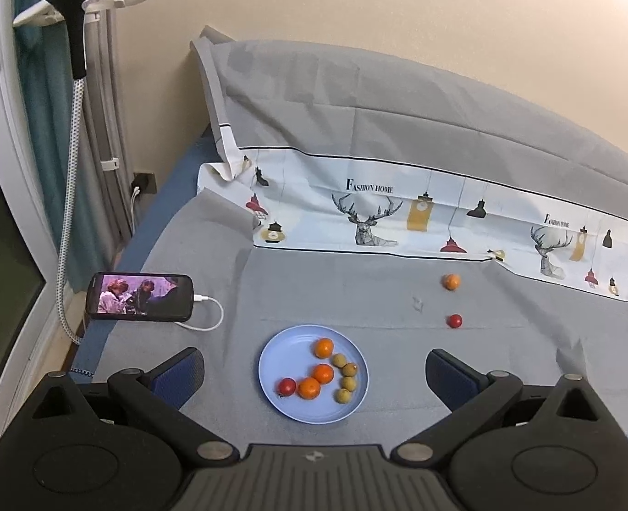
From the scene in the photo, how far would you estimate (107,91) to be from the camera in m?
0.805

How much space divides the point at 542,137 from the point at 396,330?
0.684m

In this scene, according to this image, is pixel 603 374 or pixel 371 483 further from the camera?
pixel 603 374

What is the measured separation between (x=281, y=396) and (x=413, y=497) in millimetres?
561

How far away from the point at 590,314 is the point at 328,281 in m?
0.864

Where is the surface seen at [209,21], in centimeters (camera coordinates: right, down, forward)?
(-29.3, -65.7, 75.8)

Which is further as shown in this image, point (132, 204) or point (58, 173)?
point (132, 204)

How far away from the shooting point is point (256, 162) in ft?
2.636

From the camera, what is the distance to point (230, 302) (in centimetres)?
61.8

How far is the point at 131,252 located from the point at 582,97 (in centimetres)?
133.6

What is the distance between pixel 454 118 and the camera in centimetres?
75.9

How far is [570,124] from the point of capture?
0.754m

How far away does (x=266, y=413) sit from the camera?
0.537 metres

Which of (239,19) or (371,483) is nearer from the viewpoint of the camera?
(371,483)

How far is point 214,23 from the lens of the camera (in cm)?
76.4

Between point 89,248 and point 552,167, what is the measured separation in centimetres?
144.7

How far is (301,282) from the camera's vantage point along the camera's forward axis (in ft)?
2.507

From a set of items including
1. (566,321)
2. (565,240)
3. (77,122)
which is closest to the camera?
(77,122)

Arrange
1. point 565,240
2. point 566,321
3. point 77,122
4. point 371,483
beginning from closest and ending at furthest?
1. point 371,483
2. point 77,122
3. point 566,321
4. point 565,240

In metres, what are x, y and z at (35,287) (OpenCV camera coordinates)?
(-1.046, 0.108, 0.961)

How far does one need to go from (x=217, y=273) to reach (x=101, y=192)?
633 millimetres

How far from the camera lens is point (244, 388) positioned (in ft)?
1.829

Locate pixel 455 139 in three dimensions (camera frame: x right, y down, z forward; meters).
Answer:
(0.361, -0.299, 0.787)
